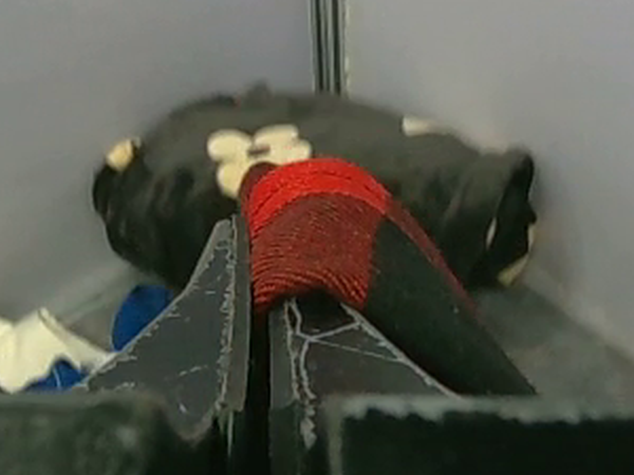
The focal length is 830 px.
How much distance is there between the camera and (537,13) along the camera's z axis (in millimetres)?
719

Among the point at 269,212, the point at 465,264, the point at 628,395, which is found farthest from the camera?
the point at 628,395

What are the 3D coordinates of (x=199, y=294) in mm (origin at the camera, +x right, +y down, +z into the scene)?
(-15, 7, 107)

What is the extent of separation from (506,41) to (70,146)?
1.488 ft

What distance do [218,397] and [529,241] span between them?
2.590ft

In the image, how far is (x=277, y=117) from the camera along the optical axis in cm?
84.1

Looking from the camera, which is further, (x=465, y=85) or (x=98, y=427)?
(x=465, y=85)

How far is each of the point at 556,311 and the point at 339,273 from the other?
78.6cm

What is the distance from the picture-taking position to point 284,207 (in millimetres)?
128

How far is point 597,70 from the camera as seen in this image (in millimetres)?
699

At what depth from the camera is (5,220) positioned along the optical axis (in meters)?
0.850

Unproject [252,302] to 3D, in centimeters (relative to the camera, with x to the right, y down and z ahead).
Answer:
(-0.8, 0.8, 10.5)

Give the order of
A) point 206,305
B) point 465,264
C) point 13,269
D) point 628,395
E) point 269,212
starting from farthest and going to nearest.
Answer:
point 13,269
point 628,395
point 465,264
point 269,212
point 206,305

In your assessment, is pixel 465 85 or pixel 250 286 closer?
pixel 250 286

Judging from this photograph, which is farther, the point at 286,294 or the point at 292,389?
the point at 286,294

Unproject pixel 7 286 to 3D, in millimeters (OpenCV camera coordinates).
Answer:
(-341, 53, 899)

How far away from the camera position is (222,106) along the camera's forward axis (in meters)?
0.885

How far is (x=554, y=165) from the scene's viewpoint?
79.2cm

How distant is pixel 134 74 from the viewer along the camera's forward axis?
85.6 centimetres

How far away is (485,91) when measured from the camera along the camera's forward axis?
82.3 cm

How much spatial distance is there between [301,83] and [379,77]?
114 mm

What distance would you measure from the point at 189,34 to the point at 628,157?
1.510 feet

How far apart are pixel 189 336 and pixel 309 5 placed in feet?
3.000
